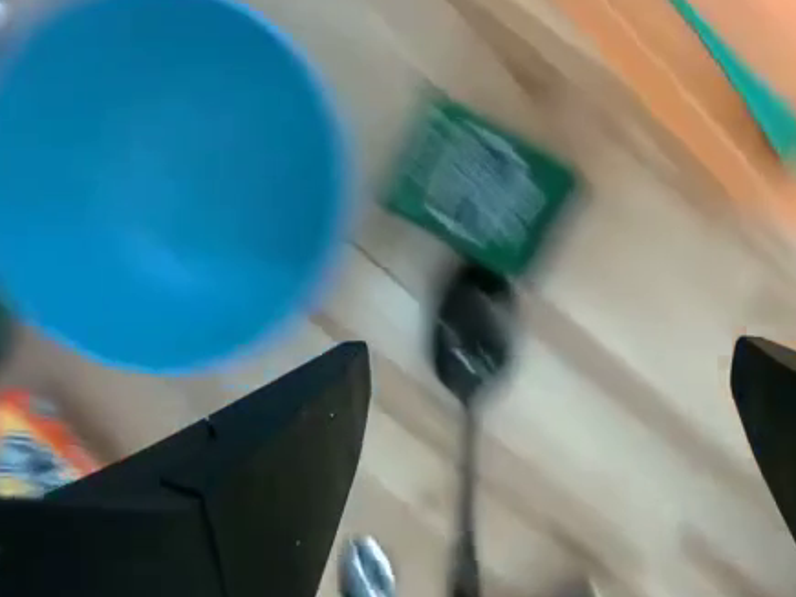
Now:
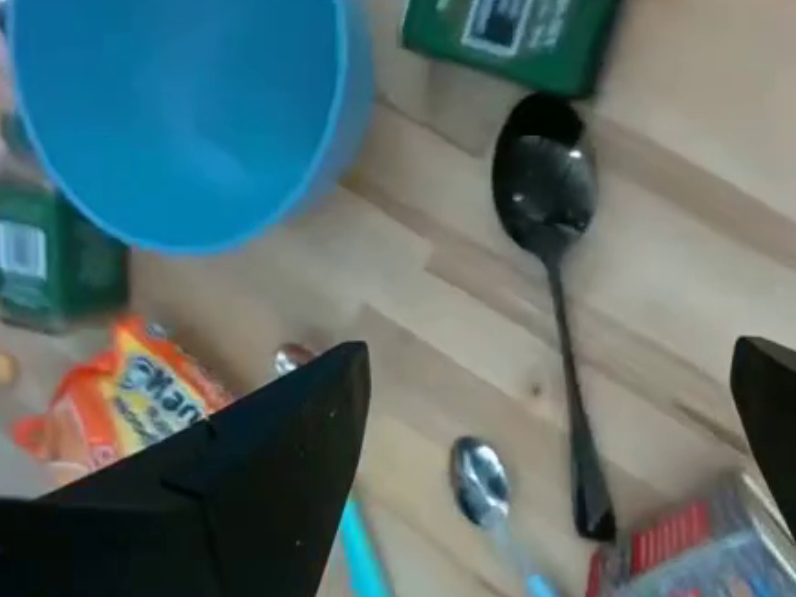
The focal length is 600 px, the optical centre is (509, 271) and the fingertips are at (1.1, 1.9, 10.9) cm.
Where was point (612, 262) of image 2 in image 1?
[514, 402]
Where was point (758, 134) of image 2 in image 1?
[643, 321]
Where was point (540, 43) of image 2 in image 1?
[499, 235]
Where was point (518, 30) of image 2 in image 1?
[484, 220]
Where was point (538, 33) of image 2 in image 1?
[500, 227]
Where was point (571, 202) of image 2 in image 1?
[491, 350]
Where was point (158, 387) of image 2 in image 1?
[42, 473]
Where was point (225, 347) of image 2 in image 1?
[120, 437]
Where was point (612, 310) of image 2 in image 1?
[505, 439]
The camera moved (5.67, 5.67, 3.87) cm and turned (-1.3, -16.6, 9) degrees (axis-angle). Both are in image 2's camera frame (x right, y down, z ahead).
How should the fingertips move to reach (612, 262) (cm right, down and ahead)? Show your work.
In image 1: (514, 402)
Lens distortion: small
Corrected for the turn = (514, 402) rotated by (1.3, 16.6, -9) degrees = (713, 377)
Shift in y = 377 - 262 = 115 px
Pixels from centre = 377 - 271 = 106 px
Depth = (focal length × move down - pixels from centre × move ahead) / shift = (600 × 5.67 - 106 × 3.87) / 115 = (3402 - 410.22) / 115 = 2991.78 / 115 = 26.0 cm
Right of the camera = (x - centre x) × depth / focal length = (612 - 509) × 26.0 / 600 = 4.5 cm
Down from the camera = (y - centre y) × depth / focal length = (262 - 271) × 26.0 / 600 = -0.4 cm
From the fingertips = (right, down, depth) - fingertips = (4.5, -0.4, 26.0) - (1.1, 1.9, 10.9) = (3.4, -2.3, 15.1) cm
Is that point where the fingertips would close? no
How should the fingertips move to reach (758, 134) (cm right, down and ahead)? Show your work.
In image 1: (643, 321)
Lens distortion: small
Corrected for the turn = (643, 321) rotated by (1.3, 16.6, -9) degrees = (849, 274)
Shift in y = 274 - 134 = 140 px
Pixels from centre = 274 - 271 = 3 px
Depth = (focal length × move down - pixels from centre × move ahead) / shift = (600 × 5.67 - 3 × 3.87) / 140 = (3402 - 11.61) / 140 = 3390.39 / 140 = 24.2 cm
Right of the camera = (x - centre x) × depth / focal length = (758 - 509) × 24.2 / 600 = 10.0 cm
Down from the camera = (y - centre y) × depth / focal length = (134 - 271) × 24.2 / 600 = -5.5 cm
From the fingertips = (right, down, depth) - fingertips = (10.0, -5.5, 24.2) - (1.1, 1.9, 10.9) = (8.9, -7.4, 13.3) cm
Is that point where the fingertips would close? no
